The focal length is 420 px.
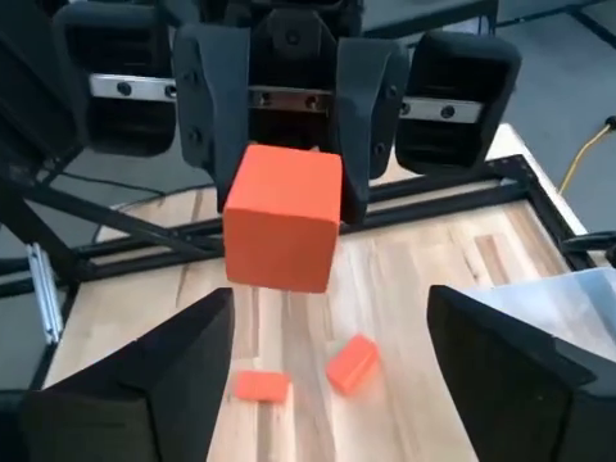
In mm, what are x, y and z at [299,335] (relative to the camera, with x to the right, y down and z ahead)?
(-11, 138, 548)

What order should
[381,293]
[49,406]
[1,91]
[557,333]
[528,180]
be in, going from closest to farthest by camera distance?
[49,406]
[557,333]
[381,293]
[528,180]
[1,91]

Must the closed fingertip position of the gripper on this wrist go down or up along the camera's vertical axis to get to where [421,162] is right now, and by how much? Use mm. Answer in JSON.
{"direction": "up", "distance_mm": 51}

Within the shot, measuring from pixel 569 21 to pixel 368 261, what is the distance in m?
3.045

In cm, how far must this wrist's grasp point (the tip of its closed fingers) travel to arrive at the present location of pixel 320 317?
46.1

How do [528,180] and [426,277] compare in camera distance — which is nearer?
[426,277]

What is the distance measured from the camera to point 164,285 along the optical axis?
2.171 feet

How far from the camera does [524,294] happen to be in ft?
1.695

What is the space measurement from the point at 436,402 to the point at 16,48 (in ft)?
10.043

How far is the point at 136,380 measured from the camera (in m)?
0.060

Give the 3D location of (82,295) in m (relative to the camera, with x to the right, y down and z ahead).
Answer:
(-0.379, 0.109, 0.684)

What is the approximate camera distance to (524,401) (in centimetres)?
6.9

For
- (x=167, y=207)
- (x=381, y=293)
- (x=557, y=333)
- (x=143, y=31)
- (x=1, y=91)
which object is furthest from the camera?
(x=1, y=91)

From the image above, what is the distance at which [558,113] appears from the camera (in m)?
2.131

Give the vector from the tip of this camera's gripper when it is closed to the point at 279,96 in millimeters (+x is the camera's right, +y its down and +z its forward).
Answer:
(-20, -79, 75)

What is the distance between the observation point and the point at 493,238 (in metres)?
0.589

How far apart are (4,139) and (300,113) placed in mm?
2932

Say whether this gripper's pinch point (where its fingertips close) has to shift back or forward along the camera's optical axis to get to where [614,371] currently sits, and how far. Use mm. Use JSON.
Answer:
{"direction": "back", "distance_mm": 45}

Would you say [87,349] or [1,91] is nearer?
[87,349]

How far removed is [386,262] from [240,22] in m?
0.461

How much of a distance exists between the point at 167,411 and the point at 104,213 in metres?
0.604

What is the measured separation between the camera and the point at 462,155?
7.47 inches

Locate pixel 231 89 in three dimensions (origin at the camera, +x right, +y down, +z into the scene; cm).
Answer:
(-2.8, -5.2, 15.2)

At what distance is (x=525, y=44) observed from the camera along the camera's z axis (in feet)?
8.765

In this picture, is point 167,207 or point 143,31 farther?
point 167,207

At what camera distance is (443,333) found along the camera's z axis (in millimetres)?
97

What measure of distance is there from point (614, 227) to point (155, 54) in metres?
1.888
